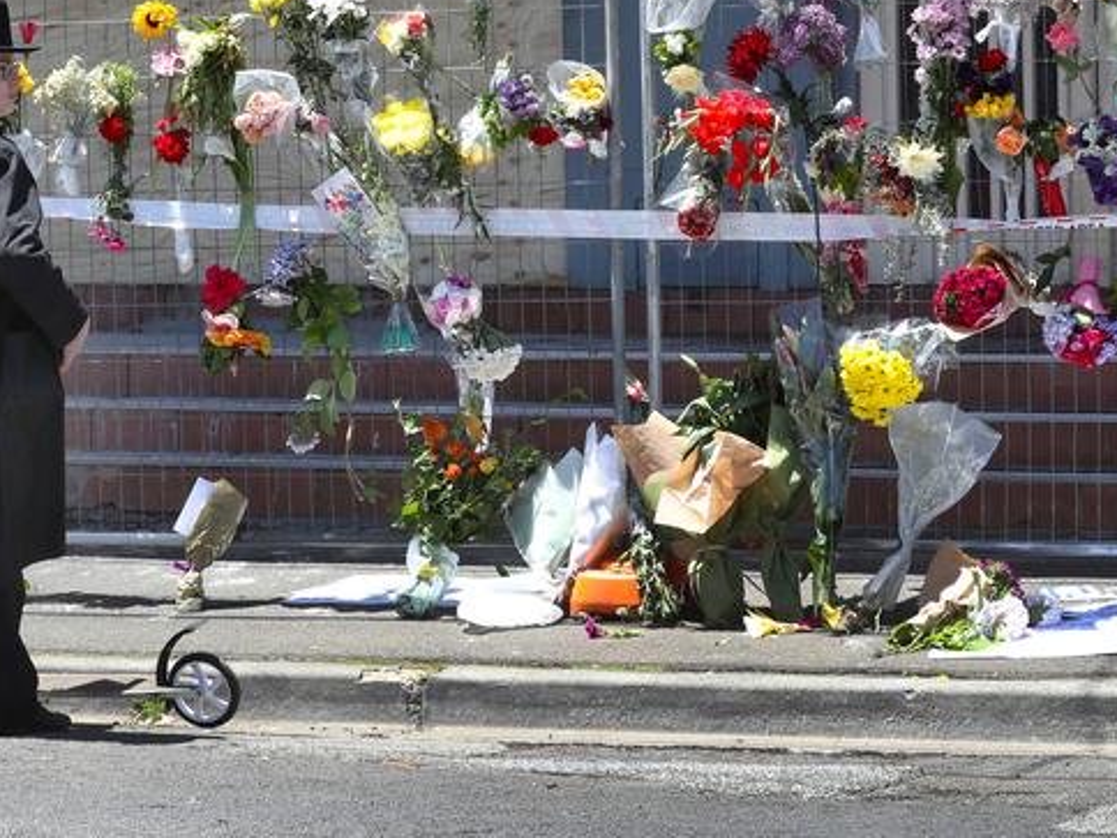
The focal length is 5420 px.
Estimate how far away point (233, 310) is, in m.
18.00
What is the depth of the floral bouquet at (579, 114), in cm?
1728.1
